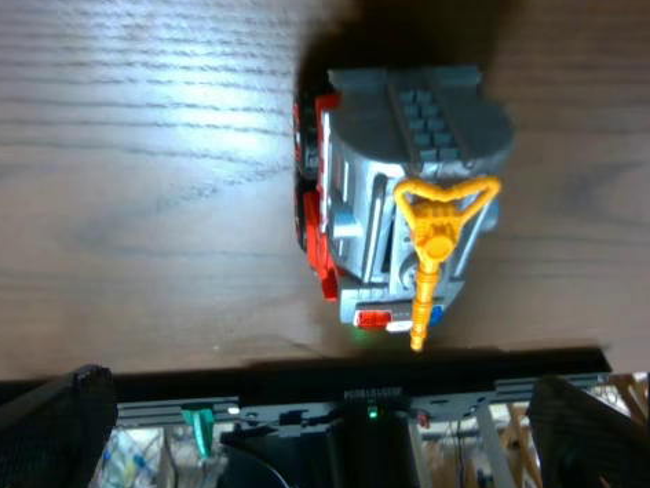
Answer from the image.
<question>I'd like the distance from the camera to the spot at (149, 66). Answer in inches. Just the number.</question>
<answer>5.8</answer>
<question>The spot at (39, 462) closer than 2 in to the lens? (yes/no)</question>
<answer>No.</answer>
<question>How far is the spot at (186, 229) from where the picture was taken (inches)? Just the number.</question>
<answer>8.3</answer>
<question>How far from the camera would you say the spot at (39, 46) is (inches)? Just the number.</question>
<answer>5.5</answer>
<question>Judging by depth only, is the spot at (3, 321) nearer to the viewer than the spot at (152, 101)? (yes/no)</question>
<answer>No.</answer>
